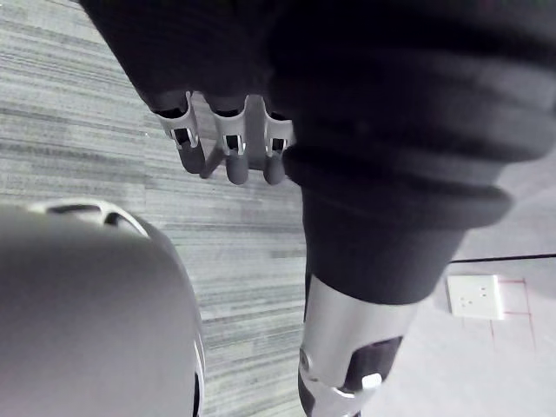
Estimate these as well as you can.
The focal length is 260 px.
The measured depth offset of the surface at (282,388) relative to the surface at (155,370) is 57.3 cm.
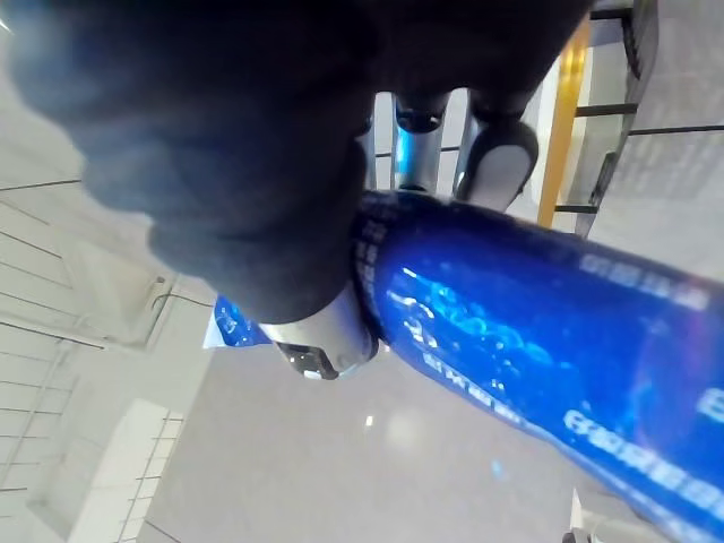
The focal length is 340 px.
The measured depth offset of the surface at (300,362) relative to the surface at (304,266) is 2.5 cm.
